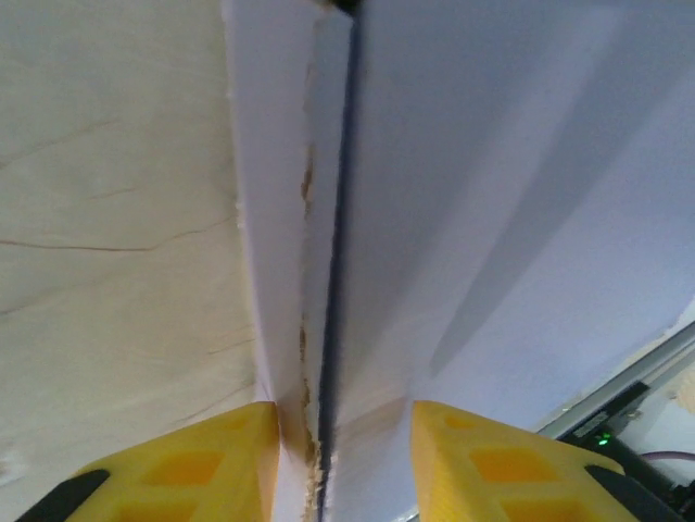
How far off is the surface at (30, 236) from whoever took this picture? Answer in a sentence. The estimated depth of the surface at (30, 236) from the camera is 67 mm.
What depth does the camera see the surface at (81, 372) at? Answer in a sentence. The surface at (81, 372) lies at roughly 83 mm from the camera.
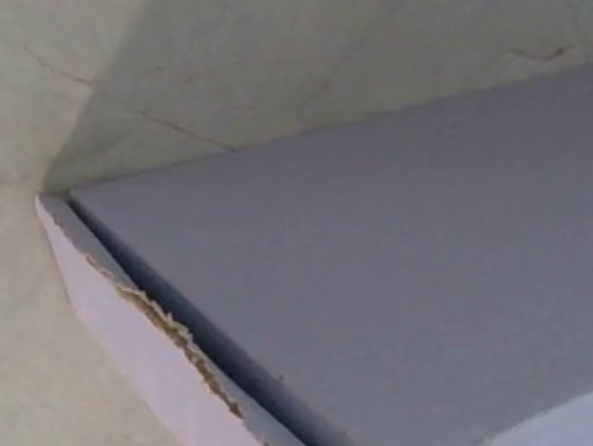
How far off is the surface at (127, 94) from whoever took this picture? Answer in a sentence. The estimated depth of the surface at (127, 94) from the camera is 196 mm.
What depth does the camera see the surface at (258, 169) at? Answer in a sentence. The surface at (258, 169) lies at roughly 196 mm from the camera.
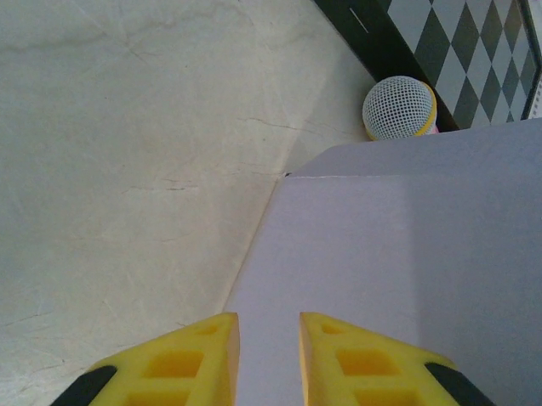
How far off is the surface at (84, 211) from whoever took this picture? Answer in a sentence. The estimated depth of the surface at (84, 211) from the camera is 148 mm.
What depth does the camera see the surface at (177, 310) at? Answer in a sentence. The surface at (177, 310) lies at roughly 185 mm from the camera.
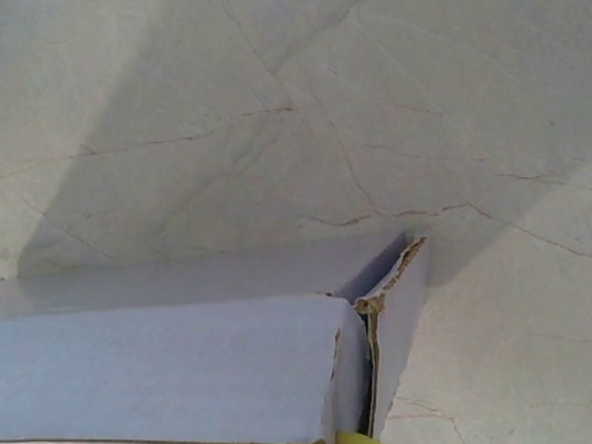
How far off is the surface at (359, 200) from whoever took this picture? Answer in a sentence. The estimated depth of the surface at (359, 200) from the camera is 227 mm.
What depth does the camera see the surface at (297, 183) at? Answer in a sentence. The surface at (297, 183) lies at roughly 235 mm from the camera.
